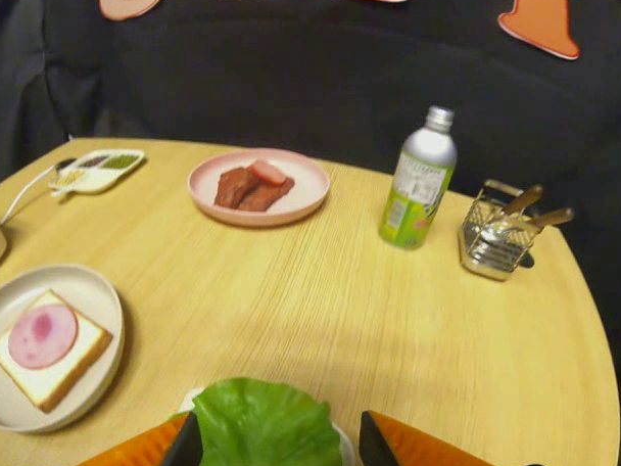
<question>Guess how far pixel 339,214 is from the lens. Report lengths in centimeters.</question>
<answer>45.1</answer>
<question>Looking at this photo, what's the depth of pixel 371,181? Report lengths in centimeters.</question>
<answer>54.5</answer>
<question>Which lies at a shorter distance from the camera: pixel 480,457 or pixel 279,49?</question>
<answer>pixel 480,457</answer>
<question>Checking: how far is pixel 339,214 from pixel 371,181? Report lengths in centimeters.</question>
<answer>13.2</answer>
